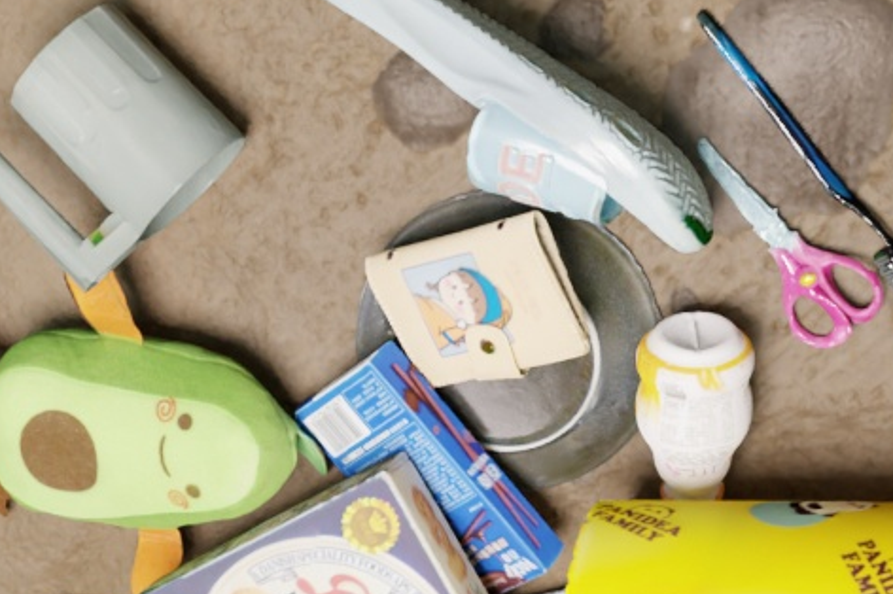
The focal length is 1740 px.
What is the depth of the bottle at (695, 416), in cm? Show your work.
Opposite edges: (697, 310), (691, 499)
Real span across the view ≈ 10.4 cm
Apparent span = √((697 − 691)² + (499 − 310)²) = 189 px
Distance from the camera = focal length × real span / apparent span = 1740 × 10.4 / 189 = 95.7 cm
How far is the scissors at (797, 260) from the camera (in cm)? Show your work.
Opposite edges: (697, 153), (886, 299)
Real span across the view ≈ 12.7 cm
Apparent span = √((886 − 697)² + (299 − 153)²) = 239 px
Distance from the camera = focal length × real span / apparent span = 1740 × 12.7 / 239 = 92.5 cm
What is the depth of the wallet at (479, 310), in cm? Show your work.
Opposite edges: (391, 331), (569, 277)
Real span across the view ≈ 10.1 cm
Apparent span = √((569 − 391)² + (331 − 277)²) = 186 px
Distance from the camera = focal length × real span / apparent span = 1740 × 10.1 / 186 = 94.5 cm
